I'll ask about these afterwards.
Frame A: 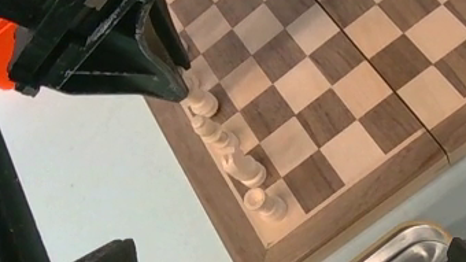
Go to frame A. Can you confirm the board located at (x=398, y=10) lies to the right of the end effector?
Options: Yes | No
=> Yes
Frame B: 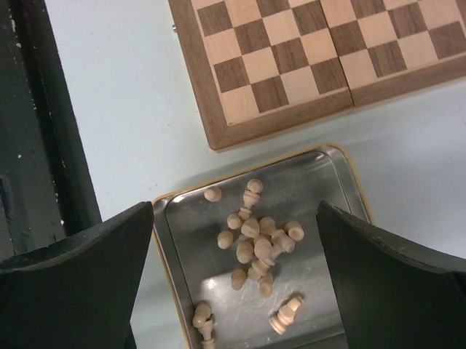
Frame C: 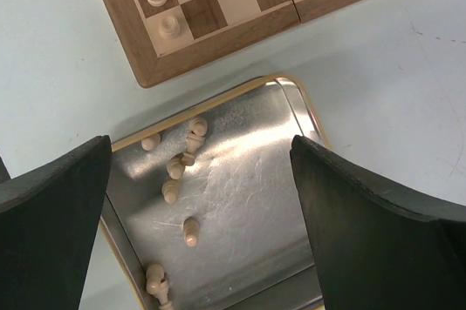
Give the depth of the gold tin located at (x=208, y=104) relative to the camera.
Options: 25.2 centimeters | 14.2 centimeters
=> 25.2 centimeters
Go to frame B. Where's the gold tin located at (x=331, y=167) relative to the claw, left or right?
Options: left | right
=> right
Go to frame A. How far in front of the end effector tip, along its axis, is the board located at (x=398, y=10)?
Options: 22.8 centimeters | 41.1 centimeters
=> 22.8 centimeters
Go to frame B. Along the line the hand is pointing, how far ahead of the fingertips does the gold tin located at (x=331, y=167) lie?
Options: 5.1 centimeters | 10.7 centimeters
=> 10.7 centimeters
